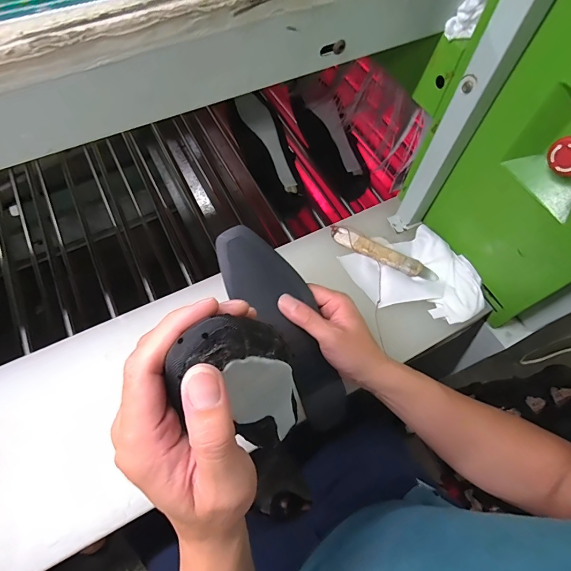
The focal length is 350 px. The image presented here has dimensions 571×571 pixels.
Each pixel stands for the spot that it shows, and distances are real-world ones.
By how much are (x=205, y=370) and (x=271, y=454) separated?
95.2 cm

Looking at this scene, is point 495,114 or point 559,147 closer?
point 559,147

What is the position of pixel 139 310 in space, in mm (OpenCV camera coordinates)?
(-212, 37, 509)

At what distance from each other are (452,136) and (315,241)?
231 millimetres

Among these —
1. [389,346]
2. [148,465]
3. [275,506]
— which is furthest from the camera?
[275,506]

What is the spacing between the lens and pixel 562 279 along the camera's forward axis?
40.7 centimetres

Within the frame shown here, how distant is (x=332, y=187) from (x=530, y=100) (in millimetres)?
368

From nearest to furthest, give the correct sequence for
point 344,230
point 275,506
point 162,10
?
point 162,10 < point 344,230 < point 275,506

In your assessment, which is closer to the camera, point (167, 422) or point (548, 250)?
point (167, 422)

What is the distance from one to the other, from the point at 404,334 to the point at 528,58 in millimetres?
330

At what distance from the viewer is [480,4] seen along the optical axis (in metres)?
0.364

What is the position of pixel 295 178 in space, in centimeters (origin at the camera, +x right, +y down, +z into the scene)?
(1.8, -19.5, 63.8)

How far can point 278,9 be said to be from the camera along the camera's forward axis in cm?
29.2

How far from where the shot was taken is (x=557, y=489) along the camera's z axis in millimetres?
345

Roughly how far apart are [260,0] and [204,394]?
301 millimetres

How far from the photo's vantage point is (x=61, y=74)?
0.258m

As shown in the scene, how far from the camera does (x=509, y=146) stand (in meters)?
0.392

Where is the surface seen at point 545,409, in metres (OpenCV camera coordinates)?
(0.481, 0.230, 0.651)

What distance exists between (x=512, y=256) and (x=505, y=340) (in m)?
0.150

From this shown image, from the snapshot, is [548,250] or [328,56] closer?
[328,56]

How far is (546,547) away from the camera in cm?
24.2

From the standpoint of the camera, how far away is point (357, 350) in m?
0.379

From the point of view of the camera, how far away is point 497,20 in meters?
0.319
